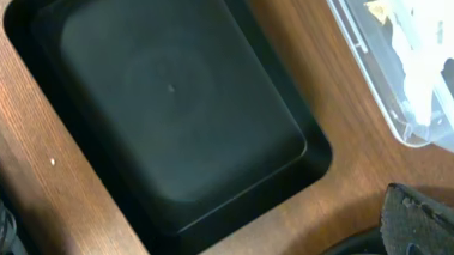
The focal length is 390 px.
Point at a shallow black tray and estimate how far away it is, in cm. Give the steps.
Pixel: (135, 34)
Opposite edges: (78, 143), (261, 31)
Span in the image = √((261 − 78)² + (143 − 31)²) = 215 px
Physical span ≈ 19.7 cm
Depth = focal length × physical span ÷ span in the image = 390 × 19.7 ÷ 215 = 35.7 cm
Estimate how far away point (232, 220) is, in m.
0.367
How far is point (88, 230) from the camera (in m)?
0.374
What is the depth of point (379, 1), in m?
0.343
